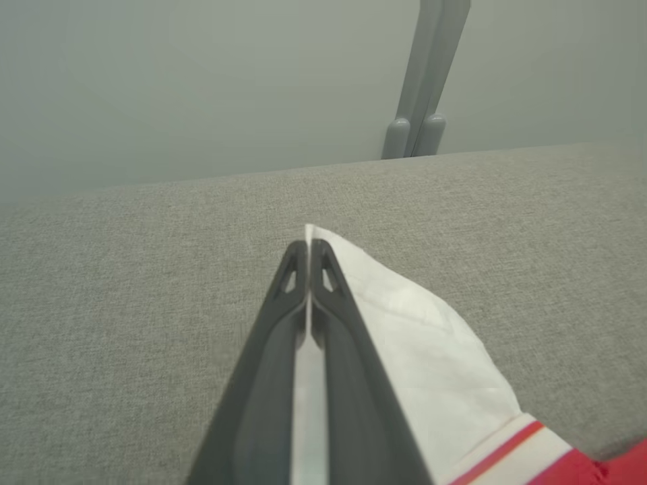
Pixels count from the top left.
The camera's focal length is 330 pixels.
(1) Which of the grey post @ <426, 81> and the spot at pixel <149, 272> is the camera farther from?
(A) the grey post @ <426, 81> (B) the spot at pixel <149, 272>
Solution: (A) the grey post @ <426, 81>
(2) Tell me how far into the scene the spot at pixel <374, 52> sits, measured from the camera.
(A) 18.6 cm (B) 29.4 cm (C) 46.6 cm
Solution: (C) 46.6 cm
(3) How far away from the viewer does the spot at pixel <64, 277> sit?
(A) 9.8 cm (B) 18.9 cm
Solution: (B) 18.9 cm
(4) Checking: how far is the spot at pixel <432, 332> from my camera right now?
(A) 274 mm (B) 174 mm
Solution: (B) 174 mm
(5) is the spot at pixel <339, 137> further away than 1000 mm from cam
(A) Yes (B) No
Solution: (B) No
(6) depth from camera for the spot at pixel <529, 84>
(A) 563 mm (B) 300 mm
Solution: (A) 563 mm
